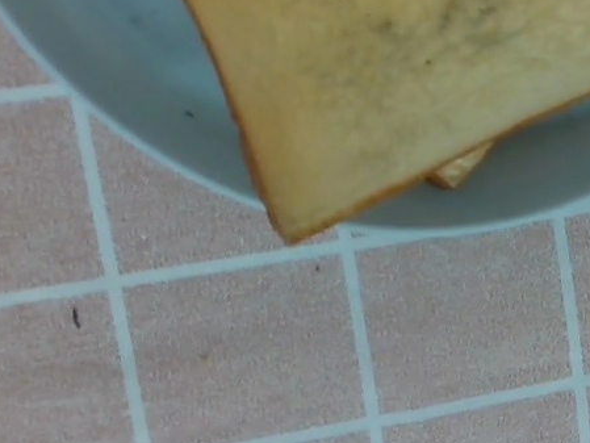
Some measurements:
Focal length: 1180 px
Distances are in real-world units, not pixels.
Question: From point 128,222, how far is point 53,29? Tell me briefly.
Answer: Around 4.1 centimeters.

Question: How far is point 310,38 from me, looking through this camera? Tell me briefly.
Answer: Depth: 19.9 centimeters.

Question: camera to point 218,318 distance pls
Tell me briefly.
Answer: Estimated at 25.3 centimeters.

Question: Where along the depth axis is point 53,29, counting from the camera? Tell me briefly.
Answer: Its depth is about 23.4 centimeters.

Question: Which lies at the greater depth: point 128,222 or point 340,162? Tell me briefly.
Answer: It's point 128,222.

Question: So how far is point 218,318 from point 310,38? Tell me briefly.
Answer: They're about 7.6 centimeters apart.

